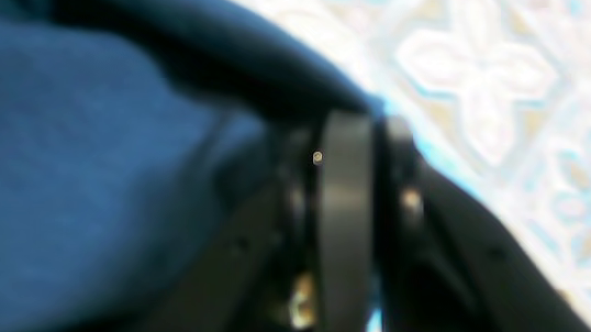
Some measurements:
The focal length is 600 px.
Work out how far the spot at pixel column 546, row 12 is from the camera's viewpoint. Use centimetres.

28.8 centimetres.

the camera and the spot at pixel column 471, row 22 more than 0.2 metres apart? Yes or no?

Yes.

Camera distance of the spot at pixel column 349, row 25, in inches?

9.8 inches.

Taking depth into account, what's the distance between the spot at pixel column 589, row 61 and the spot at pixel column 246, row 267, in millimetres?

267 millimetres.

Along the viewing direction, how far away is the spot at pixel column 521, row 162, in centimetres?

25.8 centimetres.

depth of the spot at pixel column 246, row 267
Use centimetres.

8.0 centimetres.

